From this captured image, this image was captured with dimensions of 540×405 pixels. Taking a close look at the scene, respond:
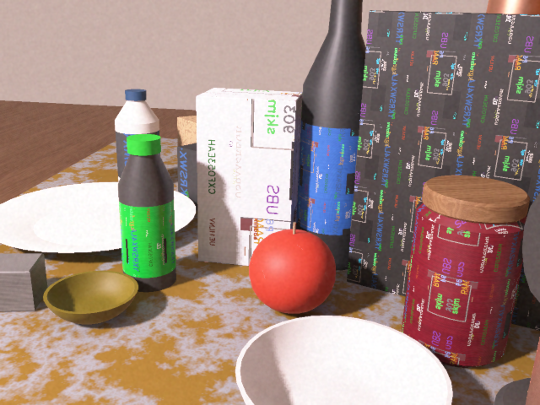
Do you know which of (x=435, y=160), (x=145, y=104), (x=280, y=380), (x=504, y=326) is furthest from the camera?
(x=145, y=104)

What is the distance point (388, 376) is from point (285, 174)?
22.4 cm

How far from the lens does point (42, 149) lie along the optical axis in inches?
141.09

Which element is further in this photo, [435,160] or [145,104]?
[145,104]

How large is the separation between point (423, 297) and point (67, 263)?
0.36 m

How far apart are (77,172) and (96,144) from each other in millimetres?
3021

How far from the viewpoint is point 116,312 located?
45.5 cm

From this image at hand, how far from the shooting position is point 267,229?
0.56m

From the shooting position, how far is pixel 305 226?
575 millimetres

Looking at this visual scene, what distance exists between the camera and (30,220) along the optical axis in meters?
0.67

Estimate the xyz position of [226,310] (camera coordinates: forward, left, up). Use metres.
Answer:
(0.493, 0.039, -0.096)

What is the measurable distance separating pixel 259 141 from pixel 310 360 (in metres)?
0.22

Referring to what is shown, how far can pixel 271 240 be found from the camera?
1.558 feet

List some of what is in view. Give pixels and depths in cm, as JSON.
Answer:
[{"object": "bowl", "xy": [91, 296], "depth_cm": 49.9}, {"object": "plate", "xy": [72, 218], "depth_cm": 68.3}]

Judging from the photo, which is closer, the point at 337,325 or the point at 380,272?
the point at 337,325

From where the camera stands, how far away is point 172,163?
3.158 ft

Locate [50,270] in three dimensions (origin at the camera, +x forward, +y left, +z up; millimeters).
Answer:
(557, 222, -69)

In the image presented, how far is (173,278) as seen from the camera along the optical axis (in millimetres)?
535
